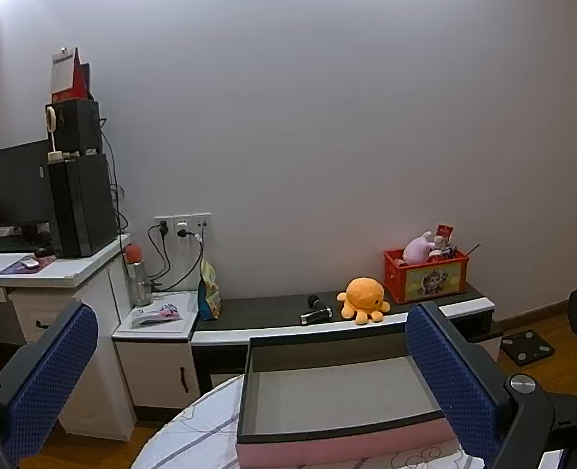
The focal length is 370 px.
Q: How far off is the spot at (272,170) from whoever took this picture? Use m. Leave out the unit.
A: 1.48
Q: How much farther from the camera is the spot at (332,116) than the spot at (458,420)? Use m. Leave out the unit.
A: 1.36
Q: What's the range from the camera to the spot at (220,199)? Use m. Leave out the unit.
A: 1.50
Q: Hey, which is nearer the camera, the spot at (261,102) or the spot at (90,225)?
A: spot at (90,225)
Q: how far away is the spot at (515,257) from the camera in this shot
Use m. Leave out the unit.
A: 1.66
